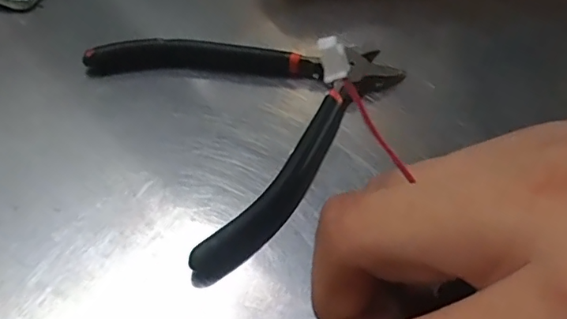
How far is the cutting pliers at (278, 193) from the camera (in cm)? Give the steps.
Edges: (89, 73), (405, 73)
True span across the line of sight ≈ 14.6 cm
Span in pixels = 405 - 89 = 316 px
Focal length ≈ 520 px
Distance = focal length * true span / span in pixels = 520 * 14.6 / 316 = 24.0 cm
